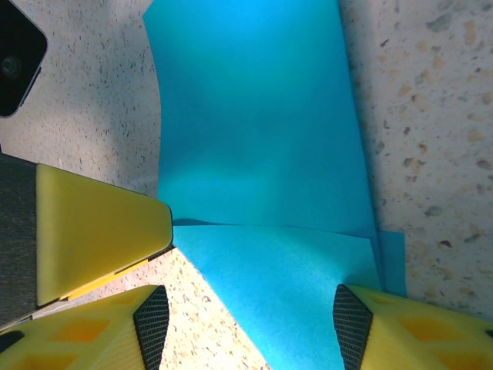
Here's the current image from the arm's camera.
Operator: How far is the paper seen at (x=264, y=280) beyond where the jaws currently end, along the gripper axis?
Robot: 1.8 centimeters
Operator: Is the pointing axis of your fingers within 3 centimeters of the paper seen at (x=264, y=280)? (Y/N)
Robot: Y
